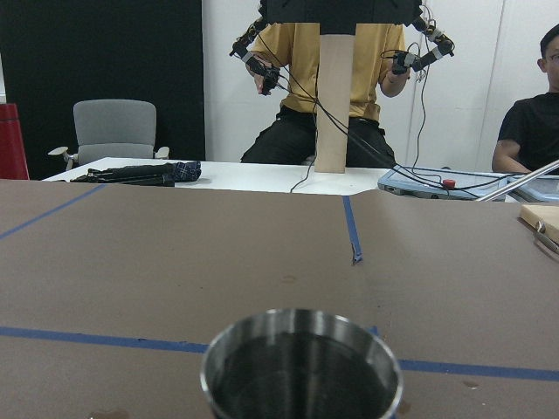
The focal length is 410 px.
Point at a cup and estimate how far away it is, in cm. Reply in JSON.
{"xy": [288, 362], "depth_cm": 11.8}
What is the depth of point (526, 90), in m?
2.32
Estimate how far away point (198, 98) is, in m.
2.33
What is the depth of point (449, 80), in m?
2.34
